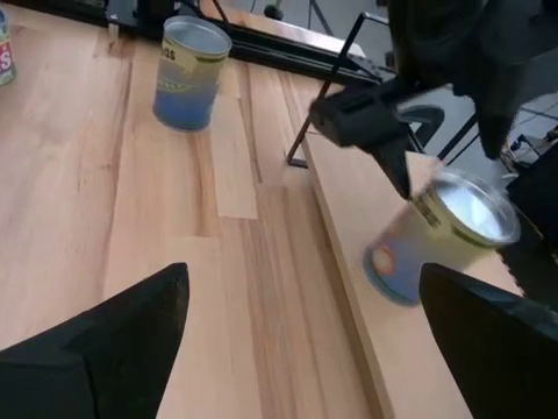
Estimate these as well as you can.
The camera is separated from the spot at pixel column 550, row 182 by 209 cm.
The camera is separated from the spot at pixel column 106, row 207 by 33 cm.
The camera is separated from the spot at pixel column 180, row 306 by 10 cm.
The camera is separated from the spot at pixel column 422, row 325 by 31 cm.
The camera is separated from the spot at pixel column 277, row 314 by 32 cm.
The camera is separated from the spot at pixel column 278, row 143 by 47 cm.
